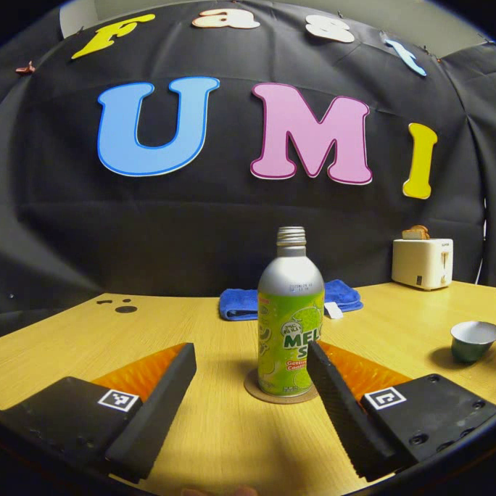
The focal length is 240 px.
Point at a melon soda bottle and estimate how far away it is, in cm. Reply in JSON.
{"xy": [290, 322], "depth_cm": 15.9}
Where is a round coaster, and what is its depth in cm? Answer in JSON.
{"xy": [280, 394], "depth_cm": 16.5}
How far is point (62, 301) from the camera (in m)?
0.450
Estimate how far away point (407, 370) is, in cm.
17.5
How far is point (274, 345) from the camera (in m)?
0.164
